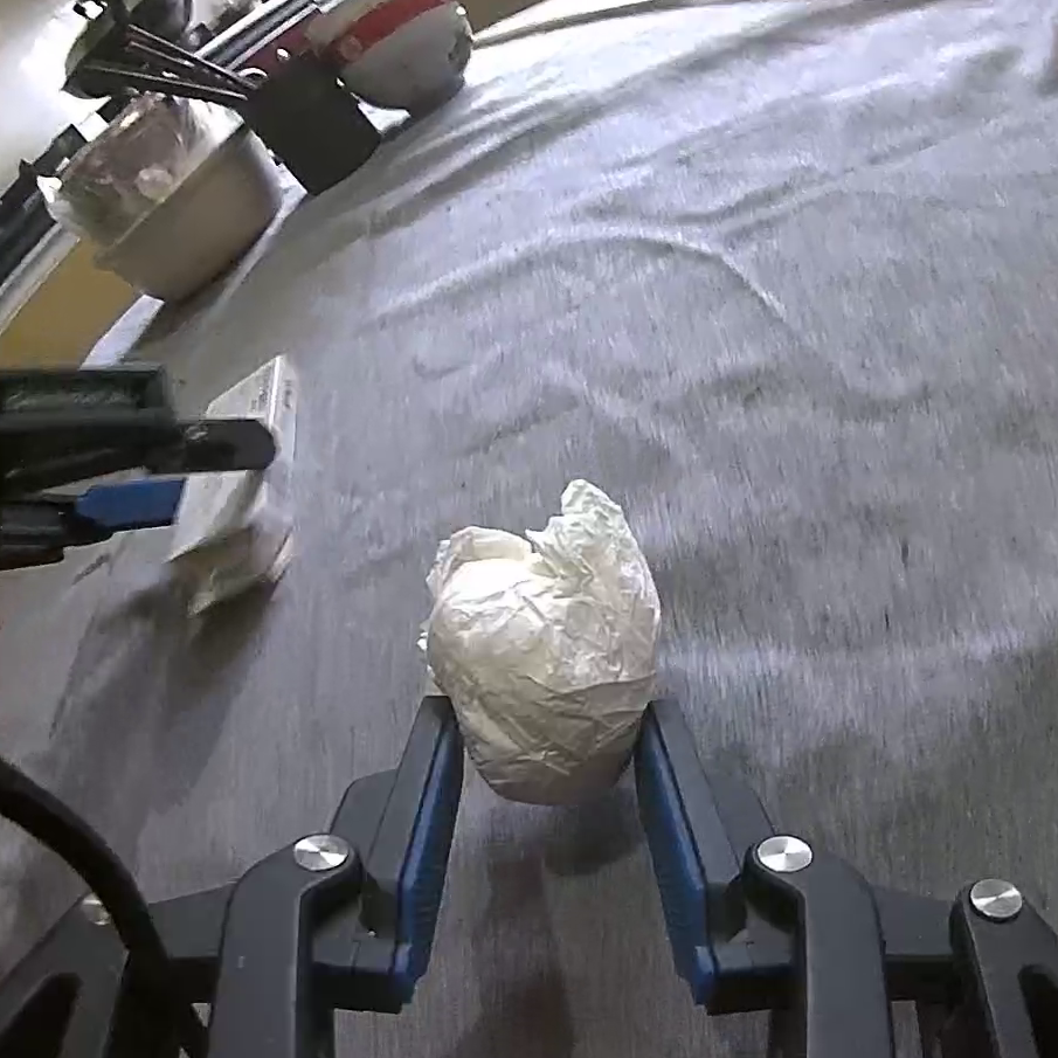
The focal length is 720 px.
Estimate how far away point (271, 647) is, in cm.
21.0
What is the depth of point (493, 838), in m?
0.140
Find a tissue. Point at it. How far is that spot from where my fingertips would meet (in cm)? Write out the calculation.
Where the fingertips would meet: pixel (543, 725), depth ≈ 12.9 cm
Tissue: pixel (541, 623), depth ≈ 11.2 cm
Ahead = object depth − fingertip depth = 11.2 − 12.9 = -1.7 cm
Right of the fingertips ≈ 0.0 cm
Down from the fingertips ≈ -2.1 cm
Total distance = √(ahead² + right² + down²) = √((-1.7)² + 0.0² + (-2.1)²) = 2.7 cm
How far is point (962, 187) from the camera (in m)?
0.175
